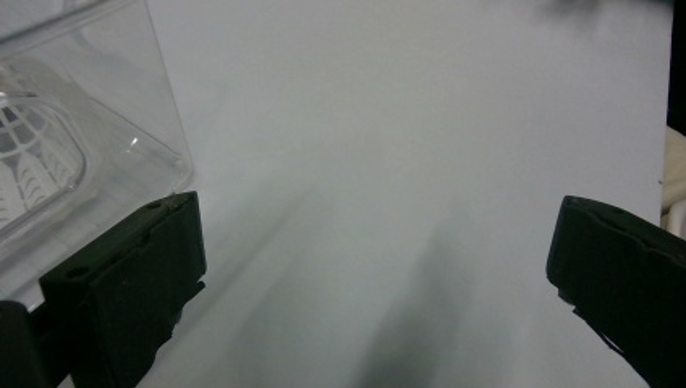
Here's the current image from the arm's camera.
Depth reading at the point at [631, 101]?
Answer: 232 millimetres.
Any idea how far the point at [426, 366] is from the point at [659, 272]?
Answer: 77 millimetres.
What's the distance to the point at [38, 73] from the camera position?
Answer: 71 millimetres.
